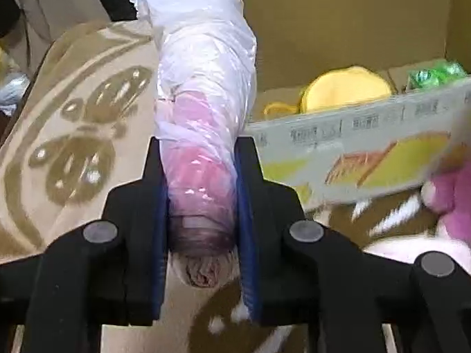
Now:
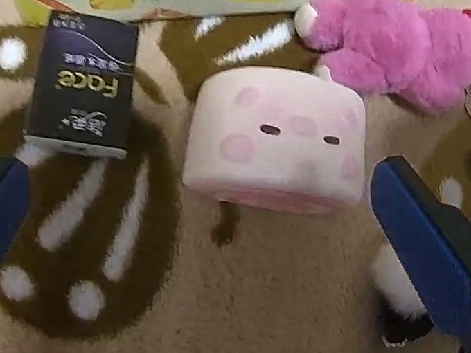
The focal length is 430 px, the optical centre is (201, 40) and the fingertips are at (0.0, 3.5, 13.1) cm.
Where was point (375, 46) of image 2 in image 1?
out of view
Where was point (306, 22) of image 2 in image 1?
[429, 194]
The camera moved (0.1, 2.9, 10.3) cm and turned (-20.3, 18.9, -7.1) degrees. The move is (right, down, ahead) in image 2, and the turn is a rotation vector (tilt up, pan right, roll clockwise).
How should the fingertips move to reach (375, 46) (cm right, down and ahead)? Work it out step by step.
Match in image 1: out of view, so can't triangulate
Depth ~ 20.7 cm
Right of the camera ~ 8.9 cm
Down from the camera ~ 0.3 cm
From the fingertips = (right, down, depth) - fingertips = (8.9, 0.3, 20.7) - (0.0, 3.5, 13.1) = (8.9, -3.2, 7.6) cm
Would closing now pinch that exact spot? no
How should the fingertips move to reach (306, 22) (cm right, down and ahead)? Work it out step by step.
Match in image 1: (429, 194)
Lens distortion: too large to triangulate
Depth ~ 22.9 cm
Right of the camera = (x - centre x) * depth / focal length = (306 - 201) * 22.9 / 430 = 5.6 cm
Down from the camera = (y - centre y) * depth / focal length = (22 - 40) * 22.9 / 430 = -1.0 cm
From the fingertips = (right, down, depth) - fingertips = (5.6, -1.0, 22.9) - (0.0, 3.5, 13.1) = (5.6, -4.5, 9.8) cm
Would closing now pinch that exact spot? no
